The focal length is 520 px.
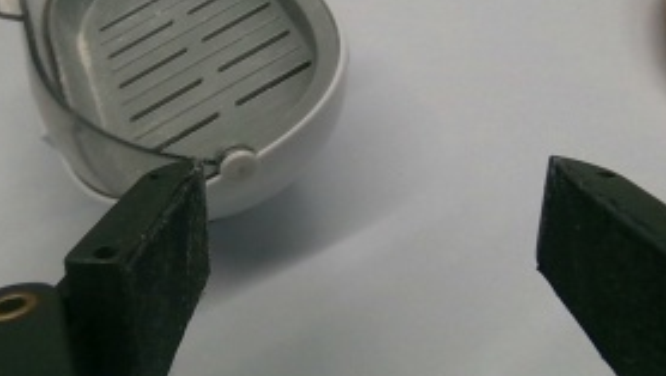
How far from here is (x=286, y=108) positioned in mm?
146

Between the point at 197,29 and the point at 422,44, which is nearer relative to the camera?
the point at 197,29

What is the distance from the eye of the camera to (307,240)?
0.554 feet

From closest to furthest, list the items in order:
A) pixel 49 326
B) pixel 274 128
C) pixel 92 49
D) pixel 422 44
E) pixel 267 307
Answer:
pixel 49 326 < pixel 274 128 < pixel 267 307 < pixel 92 49 < pixel 422 44

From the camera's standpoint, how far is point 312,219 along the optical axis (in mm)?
173

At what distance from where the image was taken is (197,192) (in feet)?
0.301

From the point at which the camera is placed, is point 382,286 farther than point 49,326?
Yes

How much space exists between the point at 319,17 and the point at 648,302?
10.7cm

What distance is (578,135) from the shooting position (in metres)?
0.194

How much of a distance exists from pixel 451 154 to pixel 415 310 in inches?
2.38

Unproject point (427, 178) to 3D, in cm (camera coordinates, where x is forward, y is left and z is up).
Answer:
(18.2, -3.3, 0.4)

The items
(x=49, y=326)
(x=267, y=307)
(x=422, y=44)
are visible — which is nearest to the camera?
(x=49, y=326)

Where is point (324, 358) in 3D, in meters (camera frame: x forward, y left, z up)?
(0.149, 0.002, -0.048)

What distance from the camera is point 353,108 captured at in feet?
0.657

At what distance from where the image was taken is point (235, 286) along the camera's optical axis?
160mm

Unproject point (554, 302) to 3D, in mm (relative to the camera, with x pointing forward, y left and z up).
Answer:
(158, -66, -34)

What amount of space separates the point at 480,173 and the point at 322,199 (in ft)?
0.185

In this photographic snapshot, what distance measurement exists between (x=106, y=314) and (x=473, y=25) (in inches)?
8.08

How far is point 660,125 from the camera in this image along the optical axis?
0.196m

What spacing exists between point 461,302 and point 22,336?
12.4 cm

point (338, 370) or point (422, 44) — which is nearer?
point (338, 370)

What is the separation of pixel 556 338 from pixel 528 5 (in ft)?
0.504

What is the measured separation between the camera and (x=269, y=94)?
0.151 m
